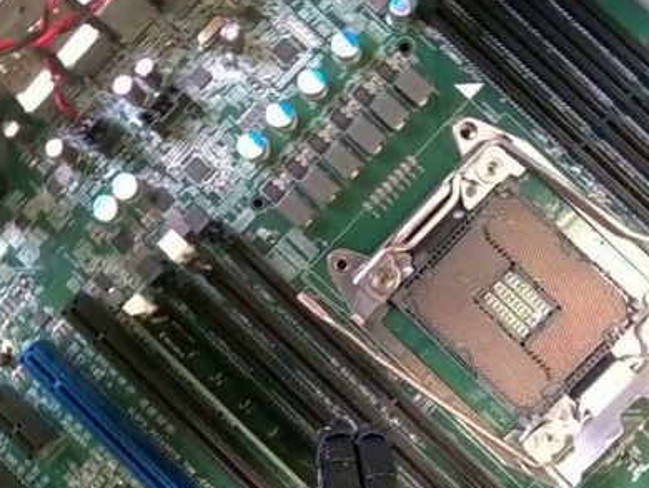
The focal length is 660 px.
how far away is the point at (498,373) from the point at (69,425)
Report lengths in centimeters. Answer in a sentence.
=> From the point at (69,425) to the point at (498,373) it is 13.8cm.
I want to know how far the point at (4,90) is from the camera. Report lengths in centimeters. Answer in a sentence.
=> Seen from the camera, the point at (4,90) lies at a depth of 20.0cm.
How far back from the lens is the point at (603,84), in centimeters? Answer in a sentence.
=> In camera coordinates, the point at (603,84) has a depth of 20.0cm.
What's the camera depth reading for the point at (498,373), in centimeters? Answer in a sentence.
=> The camera depth at the point at (498,373) is 20.0cm.
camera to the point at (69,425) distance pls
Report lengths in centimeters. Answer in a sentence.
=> In camera coordinates, the point at (69,425) has a depth of 20.9cm.
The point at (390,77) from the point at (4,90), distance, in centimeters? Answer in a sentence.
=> The estimated distance from the point at (4,90) to the point at (390,77) is 11.9cm.
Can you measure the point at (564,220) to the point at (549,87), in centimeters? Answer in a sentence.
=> The point at (549,87) lies at a distance from the point at (564,220) of about 4.1cm.
